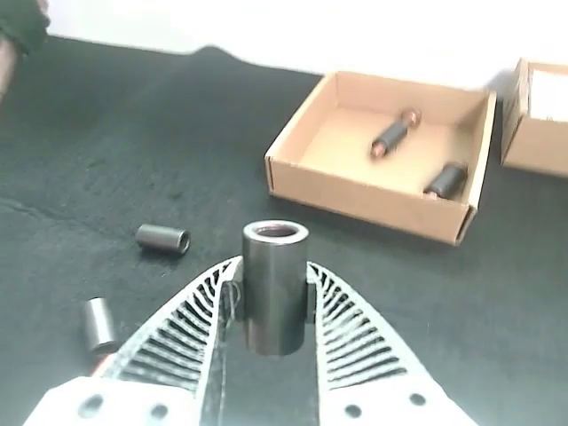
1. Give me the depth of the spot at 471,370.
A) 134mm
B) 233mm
B)
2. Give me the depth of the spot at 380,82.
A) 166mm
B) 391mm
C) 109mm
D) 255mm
B)
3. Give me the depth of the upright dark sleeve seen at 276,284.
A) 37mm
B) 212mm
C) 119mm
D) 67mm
C)
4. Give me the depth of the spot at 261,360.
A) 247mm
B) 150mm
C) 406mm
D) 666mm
A)
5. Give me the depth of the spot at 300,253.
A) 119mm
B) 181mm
A)
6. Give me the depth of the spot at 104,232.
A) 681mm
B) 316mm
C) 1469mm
B)
